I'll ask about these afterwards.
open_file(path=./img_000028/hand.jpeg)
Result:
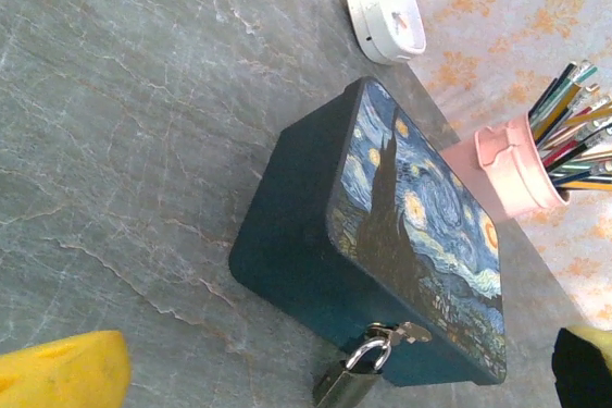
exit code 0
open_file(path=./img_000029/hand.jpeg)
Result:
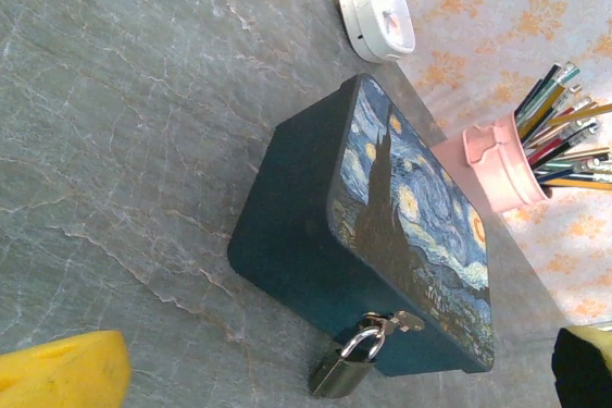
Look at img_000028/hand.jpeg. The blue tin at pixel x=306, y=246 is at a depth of 18.9 centimetres.
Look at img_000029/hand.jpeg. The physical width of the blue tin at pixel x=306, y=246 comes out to 19.0 centimetres.
